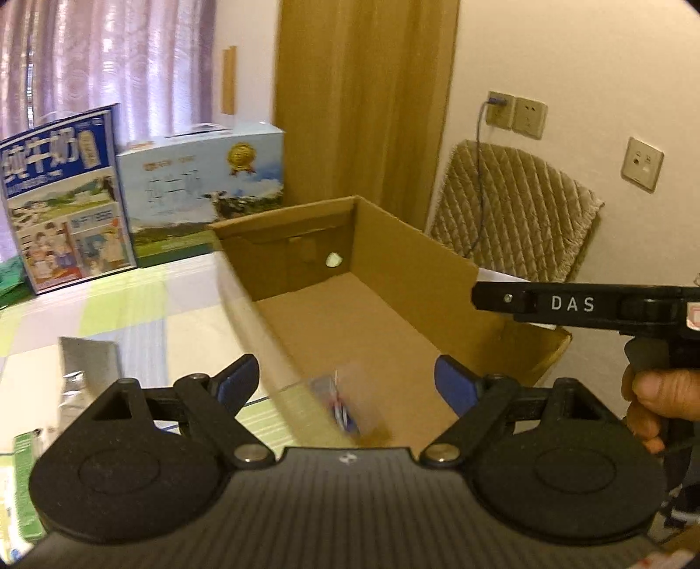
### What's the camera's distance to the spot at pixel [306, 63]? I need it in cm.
56.3 cm

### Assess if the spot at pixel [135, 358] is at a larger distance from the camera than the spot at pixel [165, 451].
yes

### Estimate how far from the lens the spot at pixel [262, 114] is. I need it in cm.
64.4 cm

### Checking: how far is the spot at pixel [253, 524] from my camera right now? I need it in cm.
4.0 cm

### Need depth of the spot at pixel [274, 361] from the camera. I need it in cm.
23.1 cm

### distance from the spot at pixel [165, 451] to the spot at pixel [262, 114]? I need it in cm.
73.2 cm

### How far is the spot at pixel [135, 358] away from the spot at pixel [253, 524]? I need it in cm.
38.7 cm

